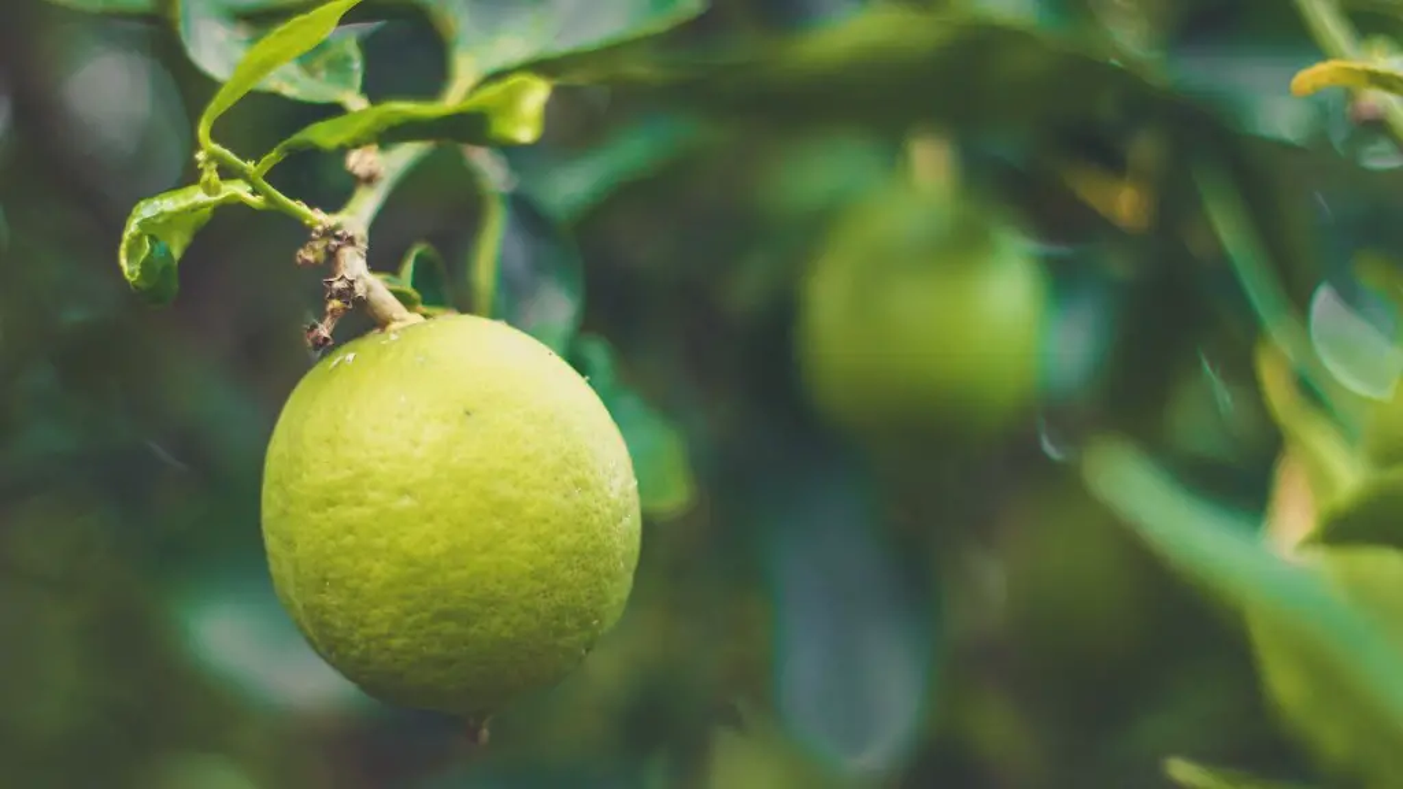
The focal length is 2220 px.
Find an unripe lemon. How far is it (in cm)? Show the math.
Position in the image: (451, 514)
Endpoints: (389, 334), (513, 699)
Apparent span = √((513 - 389)² + (699 - 334)²) = 385 px
Actual span ≈ 5.7 cm
Depth = focal length × actual span / apparent span = 2220 × 5.7 / 385 = 32.9 cm
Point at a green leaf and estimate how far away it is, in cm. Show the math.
Position in the image: (433, 119)
Endpoints: (259, 165), (543, 106)
Apparent span = √((543 - 259)² + (165 - 106)²) = 290 px
Actual span ≈ 4.5 cm
Depth = focal length × actual span / apparent span = 2220 × 4.5 / 290 = 34.4 cm
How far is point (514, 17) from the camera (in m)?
0.43
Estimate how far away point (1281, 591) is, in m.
0.43
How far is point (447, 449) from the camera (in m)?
0.33
